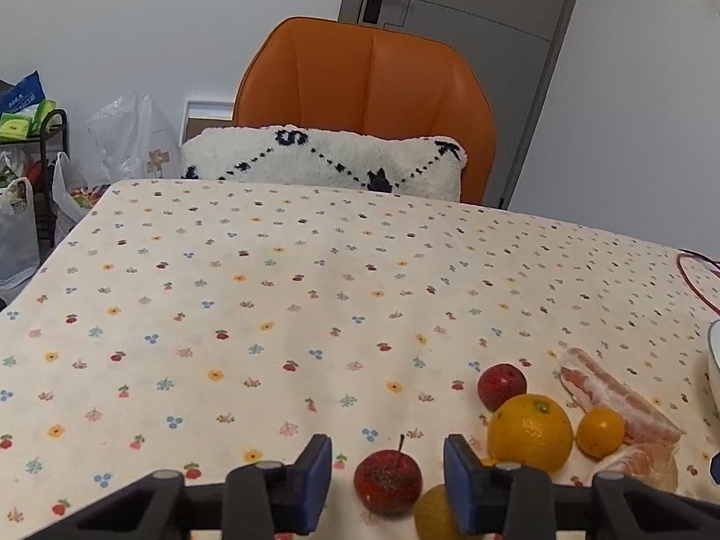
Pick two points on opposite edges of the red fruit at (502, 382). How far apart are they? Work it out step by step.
Real size ≈ 2.5 cm
Endpoints: (479, 397), (520, 372)
Size in the image = √((520 − 479)² + (397 − 372)²) = 48 px
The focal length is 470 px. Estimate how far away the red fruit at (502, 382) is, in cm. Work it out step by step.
Distance = focal length × real size / size in the image = 470 × 2.5 / 48 = 24.5 cm
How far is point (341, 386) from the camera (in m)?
0.23
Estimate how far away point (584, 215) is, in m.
1.53
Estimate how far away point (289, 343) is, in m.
0.24
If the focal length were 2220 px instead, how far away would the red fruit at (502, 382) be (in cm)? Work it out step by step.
Distance = focal length × real size / size in the image = 2220 × 2.5 / 48 = 115.6 cm
